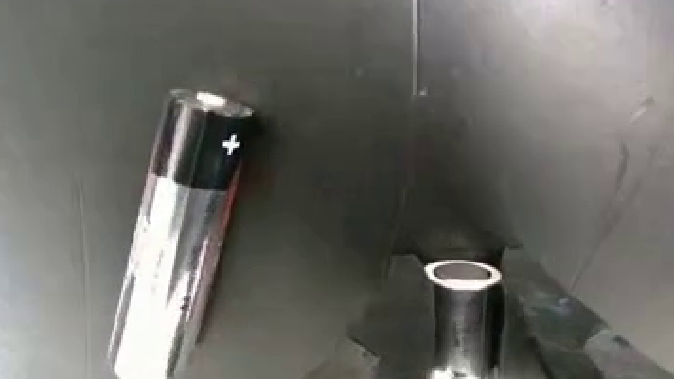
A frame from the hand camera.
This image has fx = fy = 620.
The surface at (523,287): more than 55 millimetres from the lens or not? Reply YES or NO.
YES.

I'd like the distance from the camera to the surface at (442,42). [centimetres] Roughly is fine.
10

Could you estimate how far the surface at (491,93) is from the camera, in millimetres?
103

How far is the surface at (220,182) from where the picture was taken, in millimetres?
104

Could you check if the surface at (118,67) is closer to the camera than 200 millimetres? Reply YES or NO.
YES.

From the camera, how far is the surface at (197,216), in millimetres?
104

